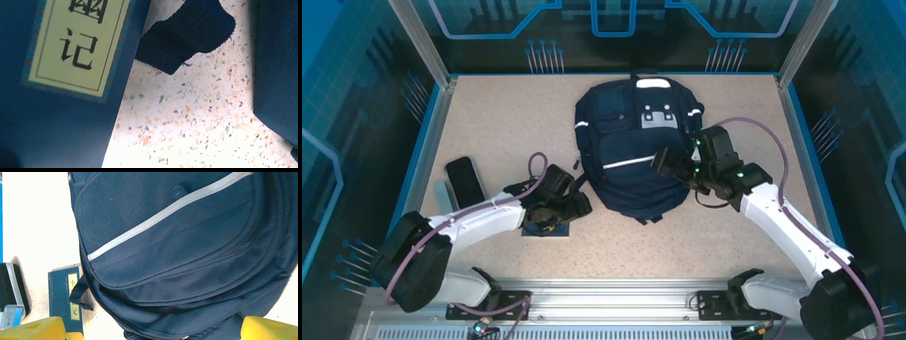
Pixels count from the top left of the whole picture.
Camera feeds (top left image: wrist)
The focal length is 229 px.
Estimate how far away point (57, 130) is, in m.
0.097
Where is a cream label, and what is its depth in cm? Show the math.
Position in the image: (85, 21)
Opposite edges: (44, 8), (121, 27)
Span in pixels = sqrt((121 - 44)^2 + (27 - 8)^2) = 79 px
Real span: about 3.0 cm
Distance = focal length * real span / span in pixels = 229 * 3.0 / 79 = 8.7 cm
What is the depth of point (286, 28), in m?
0.112
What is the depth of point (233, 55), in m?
0.133
